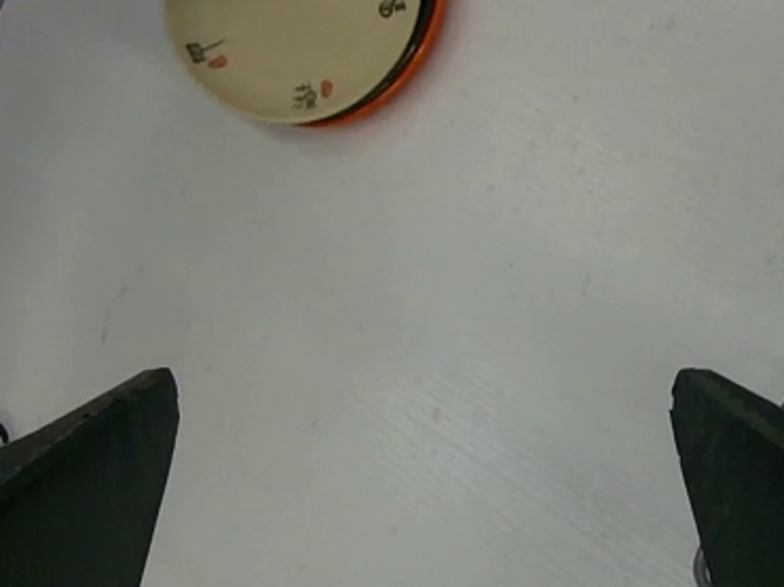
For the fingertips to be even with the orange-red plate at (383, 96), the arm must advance 292 millimetres.
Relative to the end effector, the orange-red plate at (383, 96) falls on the left.
